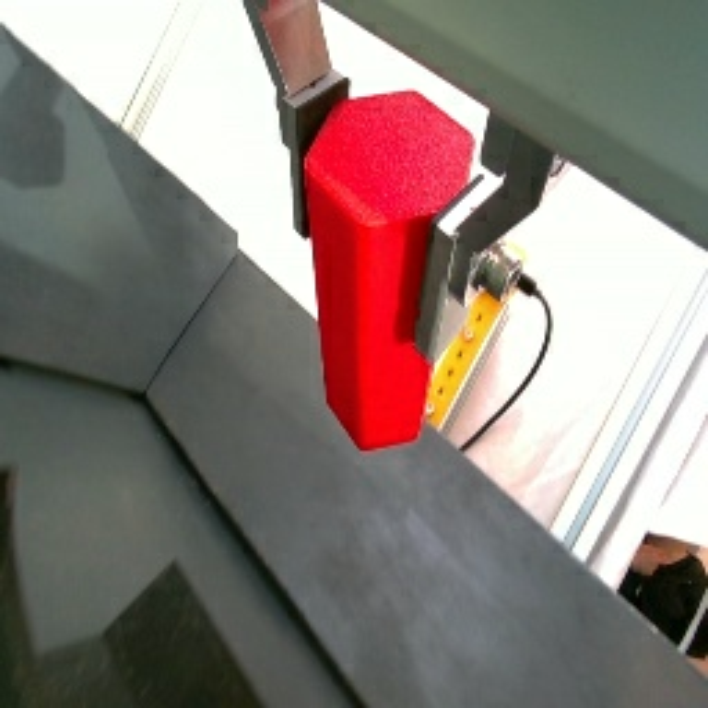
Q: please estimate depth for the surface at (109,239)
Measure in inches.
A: 16.1 inches
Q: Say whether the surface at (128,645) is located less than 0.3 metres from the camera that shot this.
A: Yep
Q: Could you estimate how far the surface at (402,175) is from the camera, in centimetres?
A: 11.8 centimetres
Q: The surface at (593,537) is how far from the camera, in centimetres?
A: 41.9 centimetres
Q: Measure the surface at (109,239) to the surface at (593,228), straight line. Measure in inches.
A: 20.8 inches
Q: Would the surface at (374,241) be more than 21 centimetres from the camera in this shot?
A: Nope
